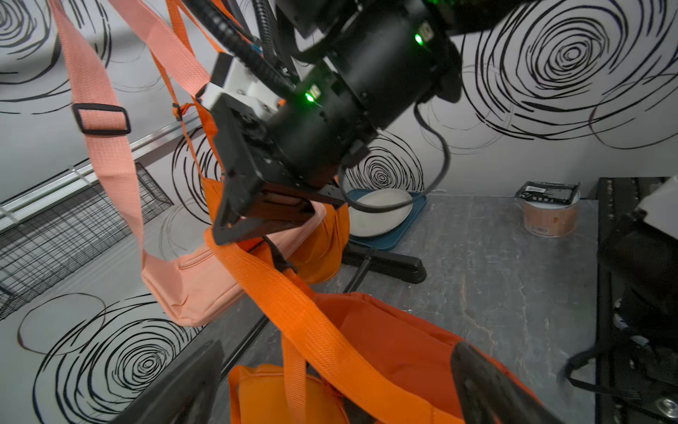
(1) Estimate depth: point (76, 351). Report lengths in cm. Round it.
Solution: roughly 50 centimetres
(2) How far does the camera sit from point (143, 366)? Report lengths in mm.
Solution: roughly 578 millimetres
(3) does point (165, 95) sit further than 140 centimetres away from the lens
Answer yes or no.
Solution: no
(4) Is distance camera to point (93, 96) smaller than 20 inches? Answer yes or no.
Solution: yes
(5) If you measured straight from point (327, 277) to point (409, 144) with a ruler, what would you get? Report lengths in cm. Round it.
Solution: roughly 44 centimetres
